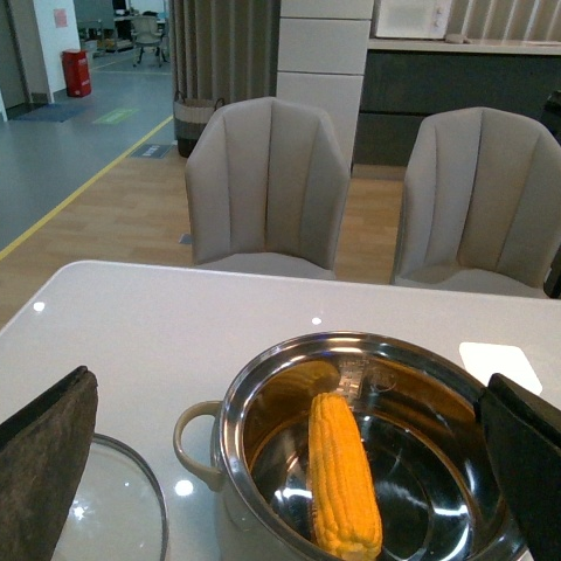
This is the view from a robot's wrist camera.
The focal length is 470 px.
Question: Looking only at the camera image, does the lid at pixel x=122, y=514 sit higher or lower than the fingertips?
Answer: lower

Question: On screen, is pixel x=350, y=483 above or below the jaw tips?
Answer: below

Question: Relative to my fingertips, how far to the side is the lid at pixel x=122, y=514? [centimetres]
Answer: left by 12.6 centimeters

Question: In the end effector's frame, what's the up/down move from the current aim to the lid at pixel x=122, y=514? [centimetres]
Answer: down by 34.7 centimeters

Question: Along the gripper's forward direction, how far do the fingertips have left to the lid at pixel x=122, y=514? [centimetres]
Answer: around 20.3 centimeters

